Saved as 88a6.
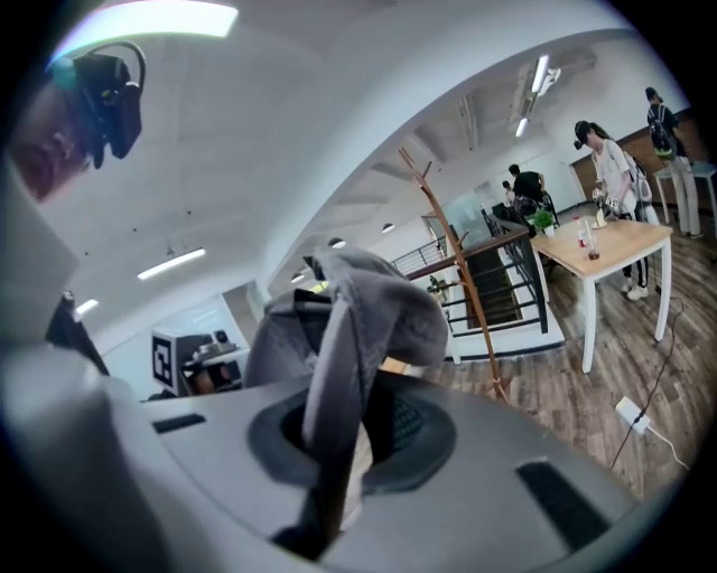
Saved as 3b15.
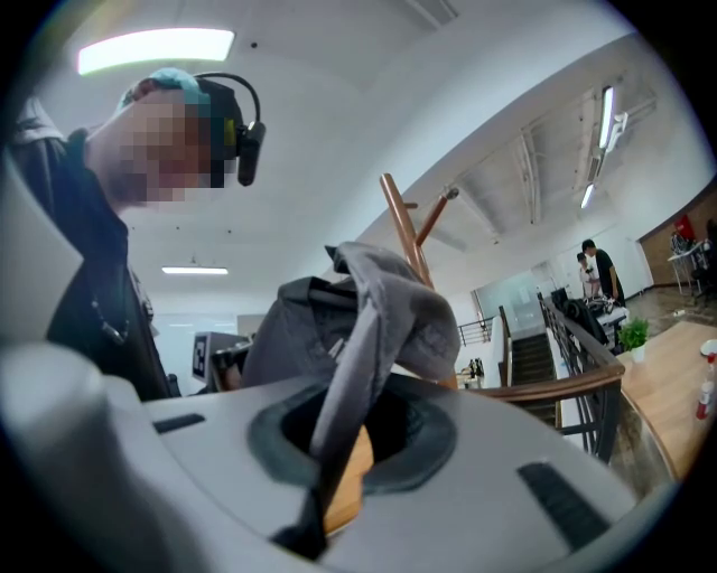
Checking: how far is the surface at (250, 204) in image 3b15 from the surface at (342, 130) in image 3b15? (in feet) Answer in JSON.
{"value_ft": 6.0}
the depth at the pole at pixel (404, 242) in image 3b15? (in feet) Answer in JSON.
{"value_ft": 1.0}
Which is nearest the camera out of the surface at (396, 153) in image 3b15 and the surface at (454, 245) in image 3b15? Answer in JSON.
{"value": "surface at (396, 153) in image 3b15"}
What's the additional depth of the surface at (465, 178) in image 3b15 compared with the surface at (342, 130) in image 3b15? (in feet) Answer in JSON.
{"value_ft": 2.8}
